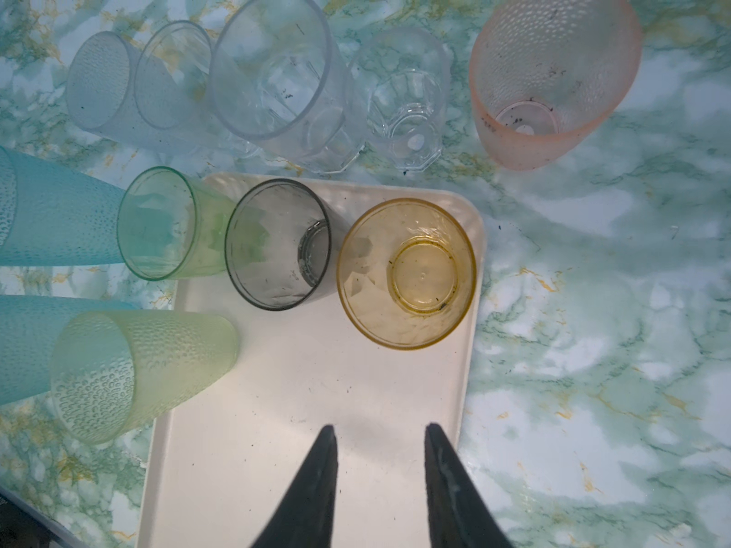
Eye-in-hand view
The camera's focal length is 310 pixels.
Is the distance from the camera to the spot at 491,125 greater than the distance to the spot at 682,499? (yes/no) no
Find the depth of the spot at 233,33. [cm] 19.2 cm
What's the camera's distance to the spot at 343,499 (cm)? 24.7 cm
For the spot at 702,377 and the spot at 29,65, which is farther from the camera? the spot at 29,65
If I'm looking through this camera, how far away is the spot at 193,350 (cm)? 23.1 cm
